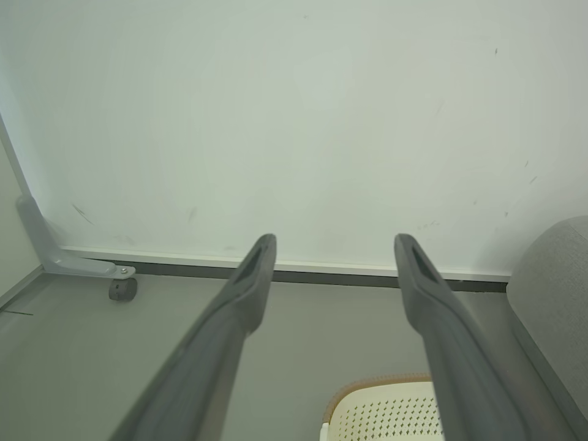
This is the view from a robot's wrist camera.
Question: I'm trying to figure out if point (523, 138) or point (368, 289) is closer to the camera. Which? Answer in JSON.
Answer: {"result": "point (523, 138)"}

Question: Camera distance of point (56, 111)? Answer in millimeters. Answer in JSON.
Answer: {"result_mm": 657}

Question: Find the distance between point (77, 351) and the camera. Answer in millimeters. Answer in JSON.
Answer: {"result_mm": 634}

